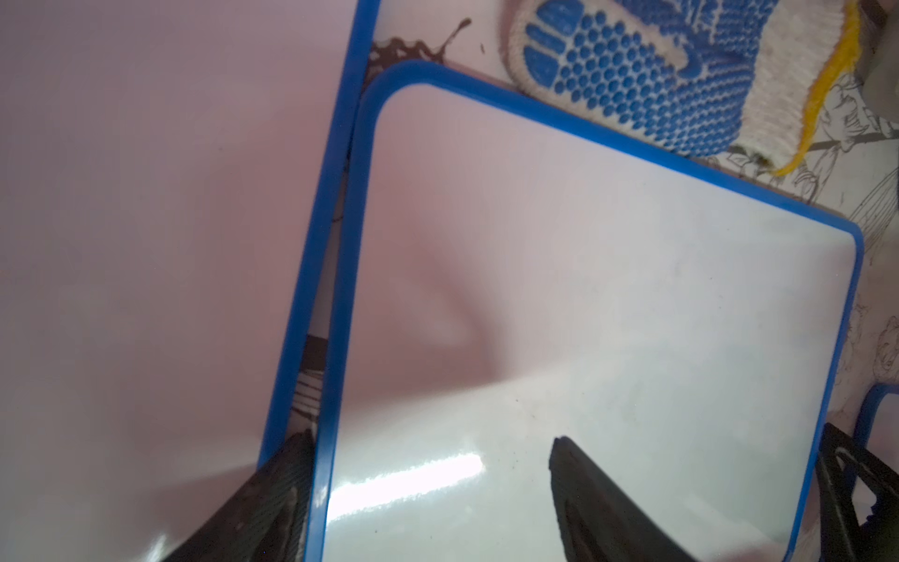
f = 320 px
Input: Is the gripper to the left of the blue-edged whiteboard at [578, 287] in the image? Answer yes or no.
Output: Yes.
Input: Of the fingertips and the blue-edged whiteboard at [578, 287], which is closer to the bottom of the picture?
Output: The fingertips are closer to the bottom edge than the blue-edged whiteboard at [578, 287].
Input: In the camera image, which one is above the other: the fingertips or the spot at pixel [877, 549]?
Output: The fingertips appear above the spot at pixel [877, 549] in the camera image.
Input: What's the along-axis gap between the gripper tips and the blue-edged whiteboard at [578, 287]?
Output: The fingertips would draw level with the blue-edged whiteboard at [578, 287] after a forward move of 4.0 cm.
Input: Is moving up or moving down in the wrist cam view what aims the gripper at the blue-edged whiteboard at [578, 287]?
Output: In the camera picture, the jaws need to travel toward the blue-edged whiteboard at [578, 287] by going up.
